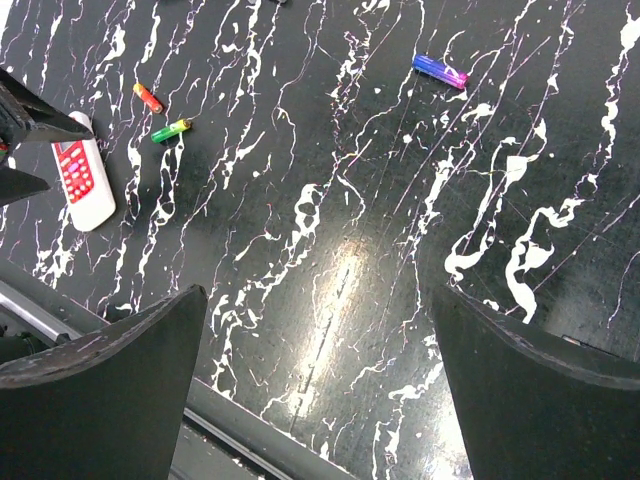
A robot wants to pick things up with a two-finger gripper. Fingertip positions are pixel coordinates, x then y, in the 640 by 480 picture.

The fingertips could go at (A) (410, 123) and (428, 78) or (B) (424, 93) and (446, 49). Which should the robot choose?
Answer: B

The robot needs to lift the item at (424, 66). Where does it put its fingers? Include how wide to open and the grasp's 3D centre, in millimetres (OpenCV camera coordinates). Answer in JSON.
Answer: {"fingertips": [[428, 93], [451, 54]], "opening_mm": 32, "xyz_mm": [87, -127, 291]}

